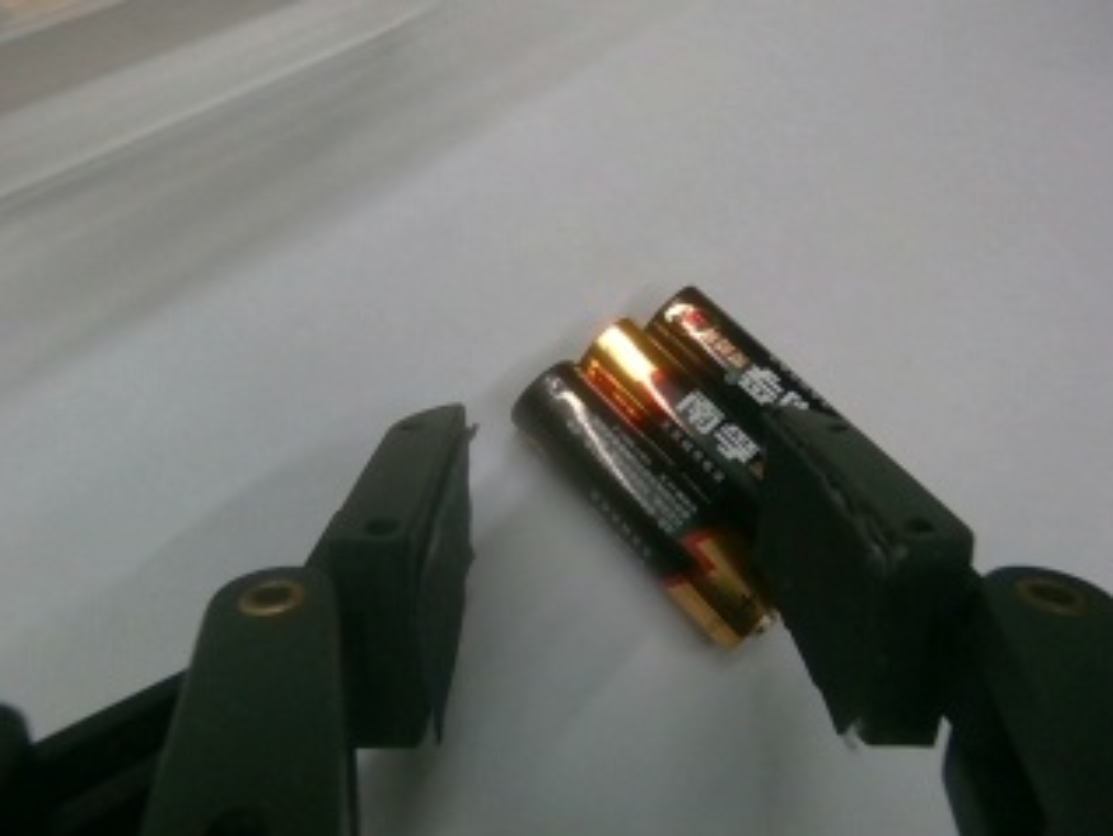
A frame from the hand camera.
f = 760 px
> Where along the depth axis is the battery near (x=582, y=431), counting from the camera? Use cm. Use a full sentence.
The battery near (x=582, y=431) sits 12 centimeters from the camera.
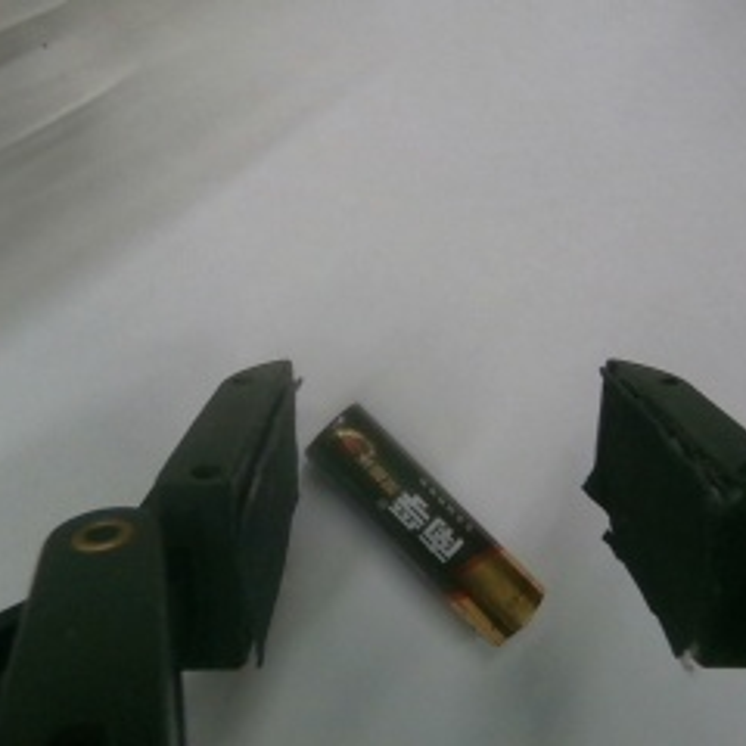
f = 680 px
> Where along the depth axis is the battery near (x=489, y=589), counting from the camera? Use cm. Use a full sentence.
The battery near (x=489, y=589) sits 12 centimeters from the camera.
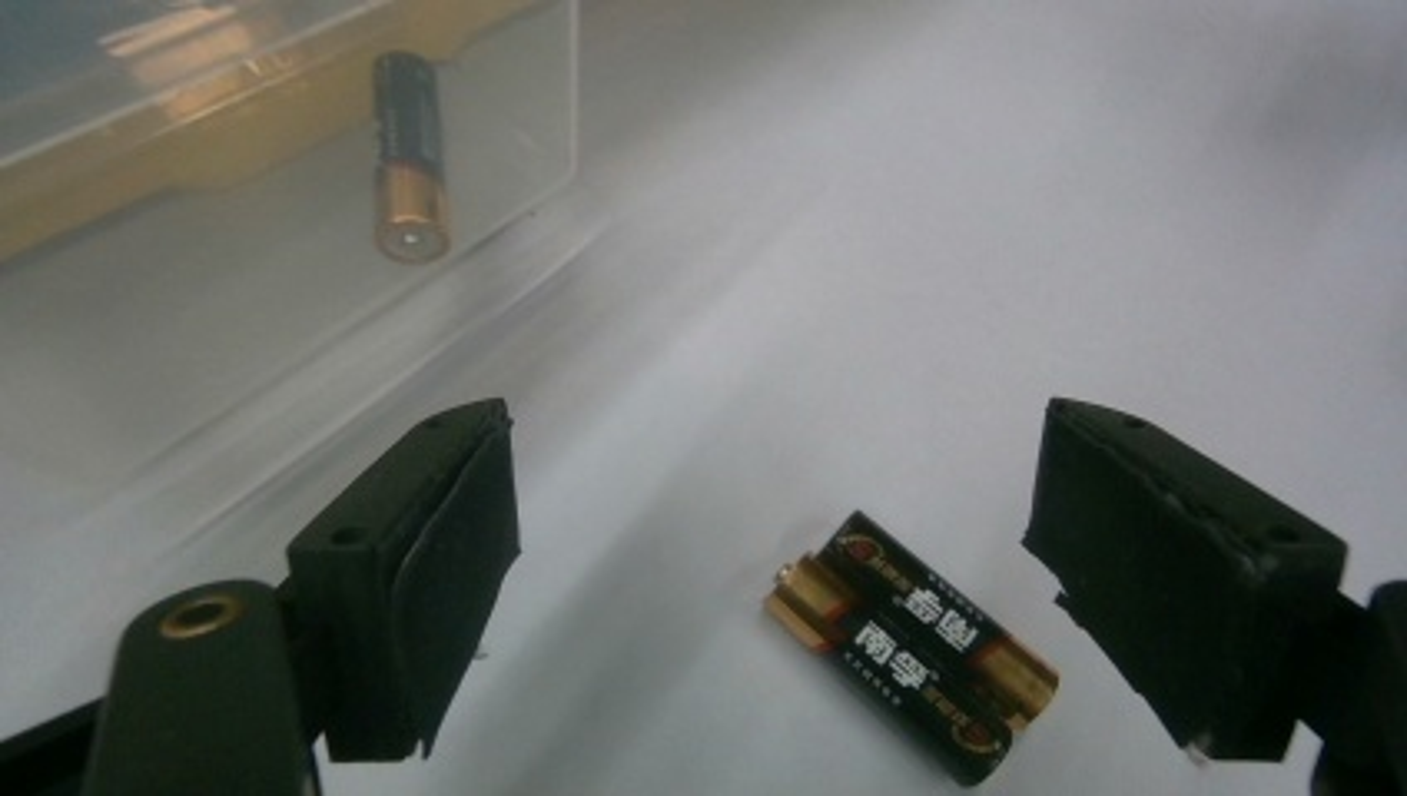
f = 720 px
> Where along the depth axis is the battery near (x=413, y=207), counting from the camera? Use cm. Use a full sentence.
The battery near (x=413, y=207) sits 14 centimeters from the camera.
